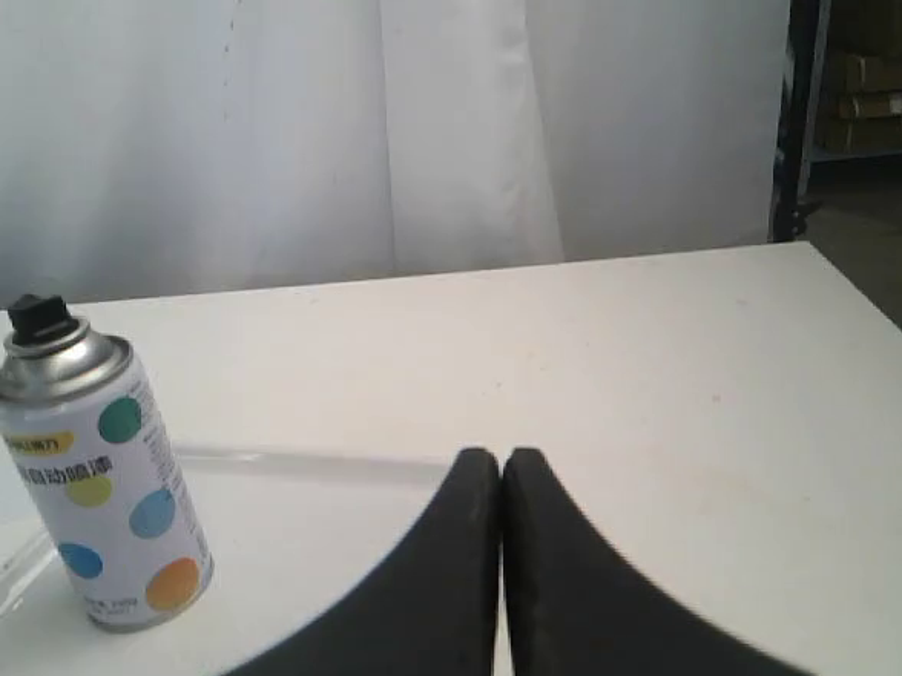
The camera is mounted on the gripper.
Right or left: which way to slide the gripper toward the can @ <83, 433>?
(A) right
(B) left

B

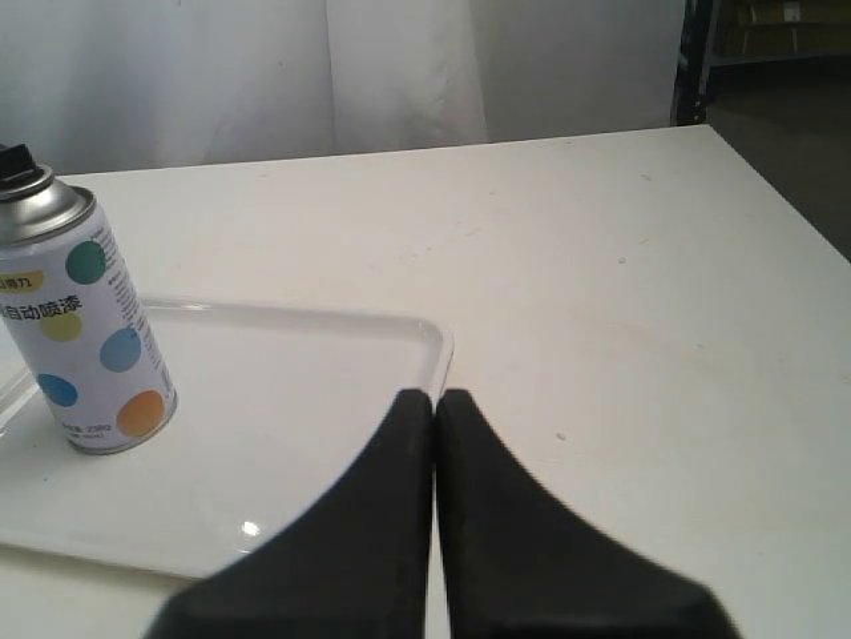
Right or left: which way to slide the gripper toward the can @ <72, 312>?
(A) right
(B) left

B

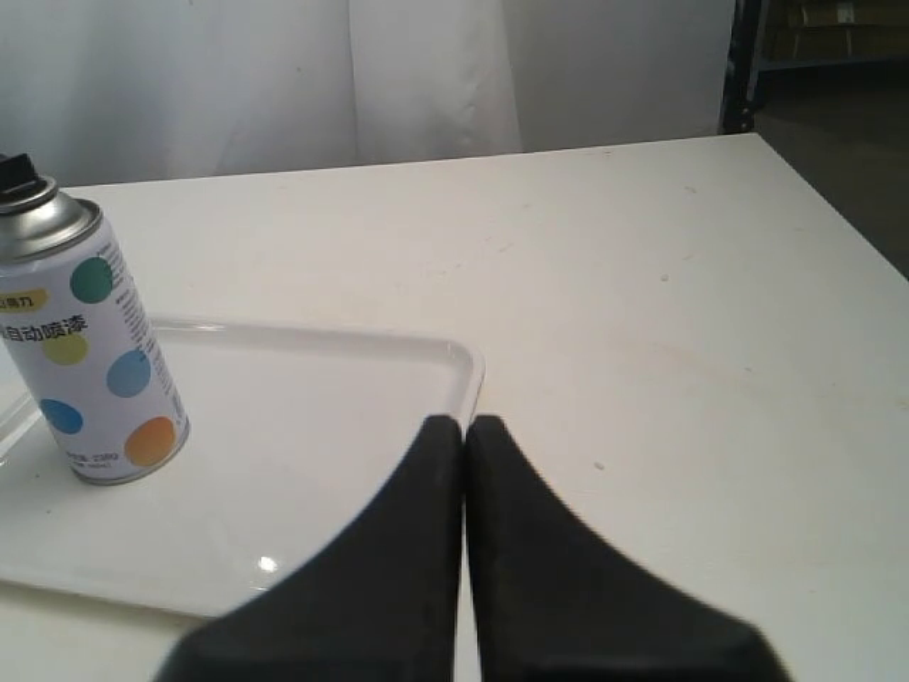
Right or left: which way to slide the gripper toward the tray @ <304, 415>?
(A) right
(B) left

B

